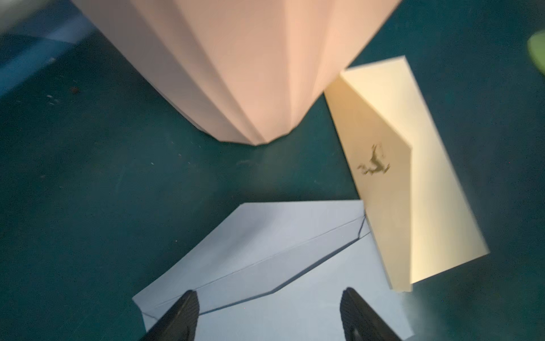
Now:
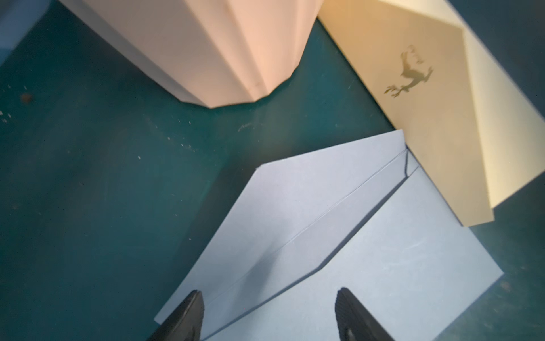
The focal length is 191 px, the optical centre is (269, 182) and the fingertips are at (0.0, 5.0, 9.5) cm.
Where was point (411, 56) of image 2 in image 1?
[378, 149]
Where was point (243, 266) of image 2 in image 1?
[212, 274]
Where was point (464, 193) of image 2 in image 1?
[397, 264]
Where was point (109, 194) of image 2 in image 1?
[120, 187]
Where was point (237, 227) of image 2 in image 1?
[215, 243]
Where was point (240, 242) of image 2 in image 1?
[215, 255]
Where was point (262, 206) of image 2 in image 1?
[239, 233]
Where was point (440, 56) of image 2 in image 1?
[395, 159]
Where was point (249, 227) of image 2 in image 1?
[225, 246]
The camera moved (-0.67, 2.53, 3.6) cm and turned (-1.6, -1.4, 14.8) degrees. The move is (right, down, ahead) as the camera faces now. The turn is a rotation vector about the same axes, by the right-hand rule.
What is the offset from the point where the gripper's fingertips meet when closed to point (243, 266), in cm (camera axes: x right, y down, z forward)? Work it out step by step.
Match in image 1: (212, 274)
Lens distortion: small, but non-square pixels can throw off triangulation
Depth by eye ≈ 13.6 cm
Right of the camera ≈ -1.9 cm
Down from the camera ≈ 5.6 cm
Offset = (right, down, depth) - fingertips = (-1.9, 5.6, 13.6) - (0.0, 5.0, 9.5) = (-1.9, 0.6, 4.1) cm
Would closing now pinch that exact spot? no
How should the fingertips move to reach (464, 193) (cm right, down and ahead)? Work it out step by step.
Match in image 1: (397, 264)
Lens distortion: small
Corrected for the turn = (397, 264) rotated by (1.6, 1.4, -14.8) degrees = (419, 223)
Disparity in x = 419 - 464 = -45 px
Pixels from centre = 419 - 269 = 150 px
Depth = (focal length · move right - pixels from centre · move ahead) / disparity = (191 · (-0.67) - 150 · 3.6) / (-45) = (-127.97 - 540) / (-45) = -667.97 / (-45) = 14.8 cm
Right of the camera ≈ 15.2 cm
Down from the camera ≈ 0.7 cm
Offset = (right, down, depth) - fingertips = (15.2, 0.7, 14.8) - (0.0, 5.0, 9.5) = (15.2, -4.3, 5.3) cm
Would closing now pinch that exact spot? no
